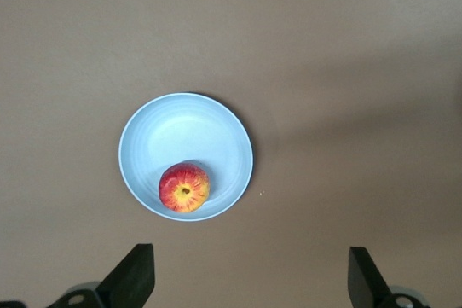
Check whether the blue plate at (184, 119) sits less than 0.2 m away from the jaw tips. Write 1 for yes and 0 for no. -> 0
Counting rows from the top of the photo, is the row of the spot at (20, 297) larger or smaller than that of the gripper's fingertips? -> The row number is larger for the spot at (20, 297).
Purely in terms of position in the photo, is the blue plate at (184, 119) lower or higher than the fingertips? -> The blue plate at (184, 119) is higher in the photo.
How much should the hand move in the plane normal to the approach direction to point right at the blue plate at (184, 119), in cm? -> It's 12.5 cm left and 6.4 cm up in the gripper's frame.
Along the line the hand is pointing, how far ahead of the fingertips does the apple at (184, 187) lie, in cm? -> Roughly 30.2 cm.
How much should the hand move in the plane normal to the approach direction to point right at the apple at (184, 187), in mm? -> The in-plane displacement from the gripper axis to the apple at (184, 187) amounts to 116 mm left and 30 mm down.
